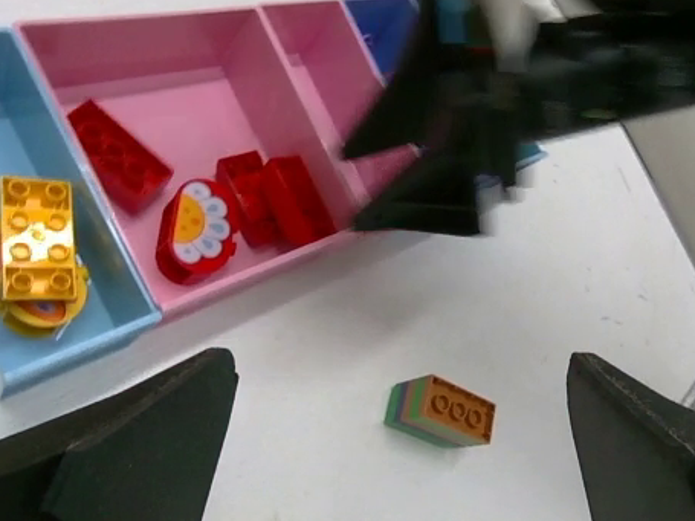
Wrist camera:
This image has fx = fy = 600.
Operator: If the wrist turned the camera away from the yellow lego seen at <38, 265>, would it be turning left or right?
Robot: right
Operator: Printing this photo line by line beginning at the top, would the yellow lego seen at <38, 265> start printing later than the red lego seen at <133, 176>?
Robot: yes
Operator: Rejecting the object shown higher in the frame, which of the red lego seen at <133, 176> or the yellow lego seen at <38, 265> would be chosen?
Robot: the yellow lego
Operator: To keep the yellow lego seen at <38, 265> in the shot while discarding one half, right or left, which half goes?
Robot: right
